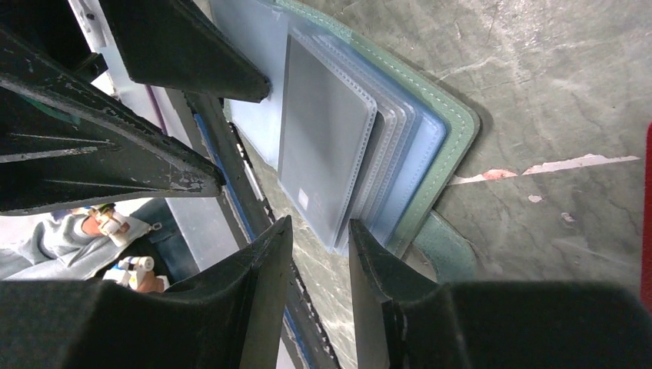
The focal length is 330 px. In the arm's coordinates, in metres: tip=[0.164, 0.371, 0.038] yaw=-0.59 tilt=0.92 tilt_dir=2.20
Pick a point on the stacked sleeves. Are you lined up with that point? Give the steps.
Stacked sleeves: at (337, 131)
Spot straight below the gripper: (331, 218)
Error right in the picture ≈ 0.003 m
Error up in the picture ≈ 0.044 m
Picture right, in the arm's axes = (cos(yaw), sin(yaw)) = (cos(-0.59), sin(-0.59)) = (0.831, -0.556)
Picture up, in the arm's axes = (-sin(yaw), cos(yaw)) = (0.556, 0.831)
Move = error right · picture right + error up · picture up = 0.003 · (0.831, -0.556) + 0.044 · (0.556, 0.831) = (0.027, 0.035) m
Goal = tip + move = (0.164, 0.371) + (0.027, 0.035) = (0.191, 0.406) m
Distance to move = √(0.027² + 0.035²) = 0.044 m
Lined up (within 0.02 m)? 0.044 ≥ 0.02, so no
